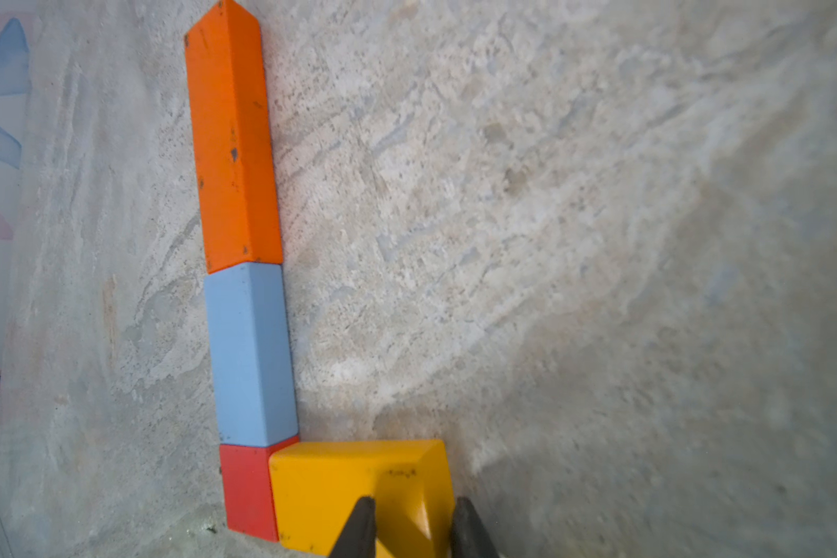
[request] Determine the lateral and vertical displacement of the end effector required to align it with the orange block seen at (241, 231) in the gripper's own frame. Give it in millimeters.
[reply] It's 62 mm left and 58 mm up.
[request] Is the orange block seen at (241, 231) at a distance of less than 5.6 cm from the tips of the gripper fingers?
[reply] No
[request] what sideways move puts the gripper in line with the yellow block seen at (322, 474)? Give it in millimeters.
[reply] Should be 29 mm left.
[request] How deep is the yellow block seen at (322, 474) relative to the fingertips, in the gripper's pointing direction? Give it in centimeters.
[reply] 1.3 cm from the fingertips.
